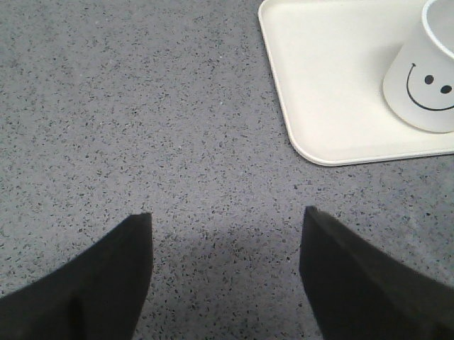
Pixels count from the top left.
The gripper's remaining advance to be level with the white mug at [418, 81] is 20 cm.
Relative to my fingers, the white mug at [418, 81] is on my right.
